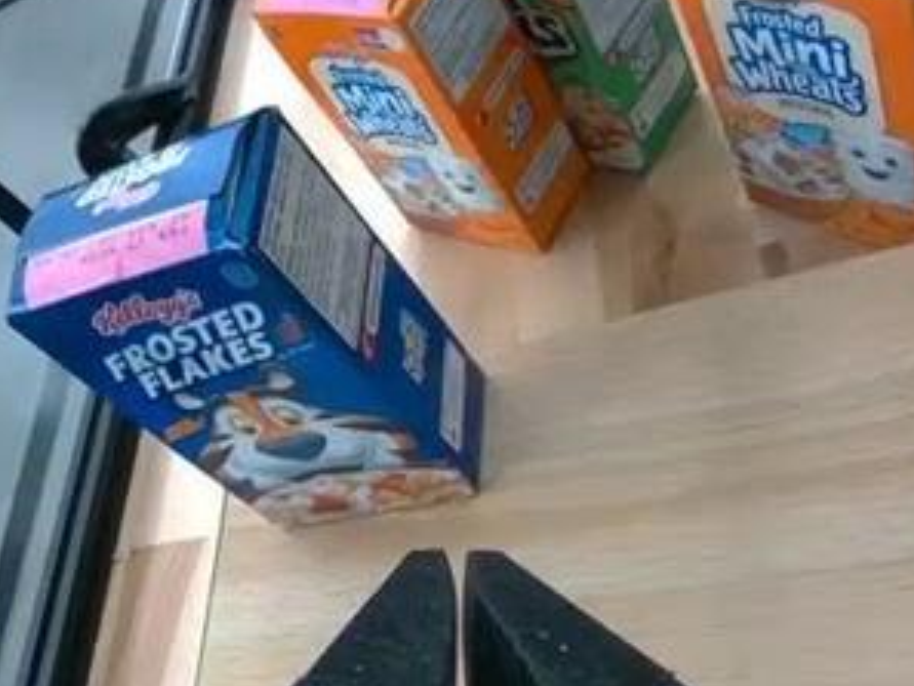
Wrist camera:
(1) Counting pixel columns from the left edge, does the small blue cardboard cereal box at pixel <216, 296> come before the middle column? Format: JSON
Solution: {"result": "yes"}
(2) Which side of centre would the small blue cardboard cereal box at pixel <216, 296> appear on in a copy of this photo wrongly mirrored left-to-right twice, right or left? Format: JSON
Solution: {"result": "left"}
